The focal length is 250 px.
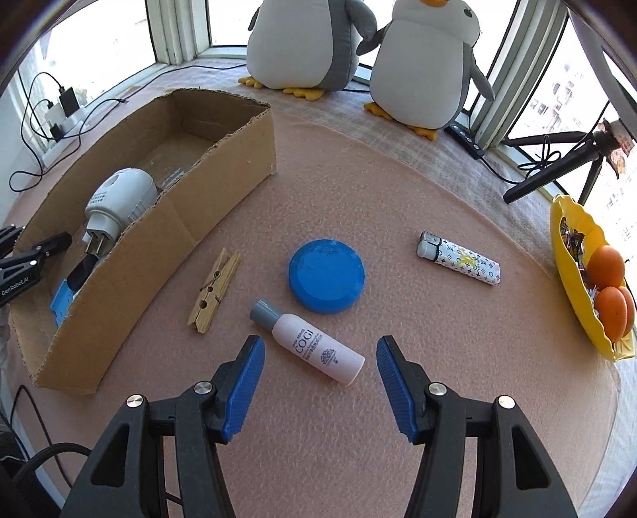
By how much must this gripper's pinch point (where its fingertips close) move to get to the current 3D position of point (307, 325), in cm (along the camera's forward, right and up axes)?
(0.9, -0.8, 0.9)

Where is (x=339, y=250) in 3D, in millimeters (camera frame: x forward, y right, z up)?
(163, 13, 18)

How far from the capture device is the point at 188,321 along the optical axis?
0.456 feet

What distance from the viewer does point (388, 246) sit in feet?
0.602

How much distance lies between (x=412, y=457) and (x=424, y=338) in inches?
3.35

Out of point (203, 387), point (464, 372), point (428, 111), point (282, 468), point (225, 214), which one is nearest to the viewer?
point (203, 387)

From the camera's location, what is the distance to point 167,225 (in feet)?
0.408

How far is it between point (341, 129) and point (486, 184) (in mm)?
191

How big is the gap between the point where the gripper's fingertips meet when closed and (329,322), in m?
0.029

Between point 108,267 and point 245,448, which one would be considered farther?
point 245,448

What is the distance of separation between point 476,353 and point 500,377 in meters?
0.035

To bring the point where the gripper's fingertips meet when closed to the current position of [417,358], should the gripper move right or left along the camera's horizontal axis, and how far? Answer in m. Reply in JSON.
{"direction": "right", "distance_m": 0.064}

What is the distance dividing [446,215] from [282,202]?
14.9 centimetres

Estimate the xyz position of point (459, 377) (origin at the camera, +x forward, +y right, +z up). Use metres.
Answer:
(0.146, 0.101, -0.072)

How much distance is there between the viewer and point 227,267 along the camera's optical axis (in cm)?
15.4

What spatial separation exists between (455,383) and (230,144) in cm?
22.1

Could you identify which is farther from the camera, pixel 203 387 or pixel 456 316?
pixel 456 316

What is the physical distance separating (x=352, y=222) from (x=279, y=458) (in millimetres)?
176

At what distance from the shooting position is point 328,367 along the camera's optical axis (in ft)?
0.421

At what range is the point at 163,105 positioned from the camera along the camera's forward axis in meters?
0.182

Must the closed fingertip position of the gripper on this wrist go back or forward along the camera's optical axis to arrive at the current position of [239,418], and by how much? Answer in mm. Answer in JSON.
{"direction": "back", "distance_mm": 55}

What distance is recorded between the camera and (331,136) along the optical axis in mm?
235

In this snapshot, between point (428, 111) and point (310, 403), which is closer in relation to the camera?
point (310, 403)

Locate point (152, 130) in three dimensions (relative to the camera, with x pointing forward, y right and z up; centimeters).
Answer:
(19.3, -18.9, 16.6)

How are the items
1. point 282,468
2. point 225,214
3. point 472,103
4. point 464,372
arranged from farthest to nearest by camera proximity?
point 472,103 → point 225,214 → point 464,372 → point 282,468

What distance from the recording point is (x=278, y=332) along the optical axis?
0.135 m

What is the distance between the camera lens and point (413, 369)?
0.086m
